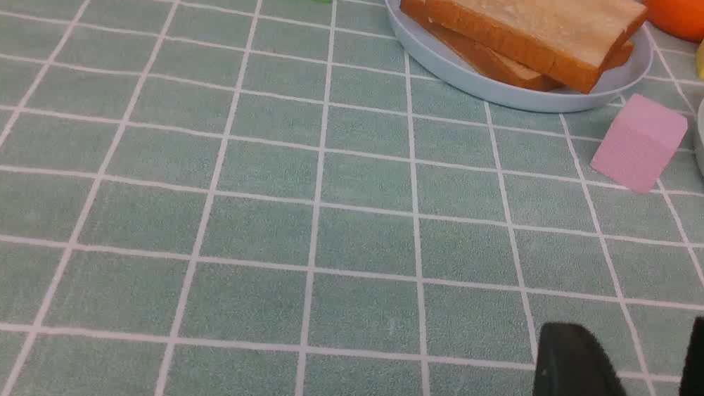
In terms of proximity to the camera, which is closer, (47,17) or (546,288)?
(546,288)

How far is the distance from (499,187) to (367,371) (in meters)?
0.132

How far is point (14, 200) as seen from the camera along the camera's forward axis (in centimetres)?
26.4

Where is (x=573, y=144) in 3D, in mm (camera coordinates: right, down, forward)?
(127, -31, 358)

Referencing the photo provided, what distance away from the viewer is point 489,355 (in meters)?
0.244

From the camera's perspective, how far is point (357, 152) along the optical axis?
12.63 inches

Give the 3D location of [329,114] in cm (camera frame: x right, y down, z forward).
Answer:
(-1.2, -4.4, 33.9)

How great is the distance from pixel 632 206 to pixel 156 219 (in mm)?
235

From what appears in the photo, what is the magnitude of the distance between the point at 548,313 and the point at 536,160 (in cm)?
10.4

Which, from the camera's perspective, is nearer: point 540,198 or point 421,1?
point 540,198

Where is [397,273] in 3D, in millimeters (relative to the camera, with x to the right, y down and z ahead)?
(19, 32, 267)

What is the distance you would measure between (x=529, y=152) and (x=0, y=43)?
0.280m

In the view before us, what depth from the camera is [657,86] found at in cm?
42.3

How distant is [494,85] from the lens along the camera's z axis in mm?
356

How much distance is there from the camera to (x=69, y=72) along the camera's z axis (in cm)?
32.8

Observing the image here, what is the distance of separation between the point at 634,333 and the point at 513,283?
55 millimetres

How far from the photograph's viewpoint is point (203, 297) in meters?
0.244

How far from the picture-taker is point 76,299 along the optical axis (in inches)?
9.24

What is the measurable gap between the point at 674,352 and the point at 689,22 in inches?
11.88

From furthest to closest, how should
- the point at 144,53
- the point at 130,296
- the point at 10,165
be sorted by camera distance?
the point at 144,53 > the point at 10,165 > the point at 130,296

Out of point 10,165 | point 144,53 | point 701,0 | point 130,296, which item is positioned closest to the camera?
point 130,296

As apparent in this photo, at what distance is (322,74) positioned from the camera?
365 mm

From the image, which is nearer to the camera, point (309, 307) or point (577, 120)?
point (309, 307)
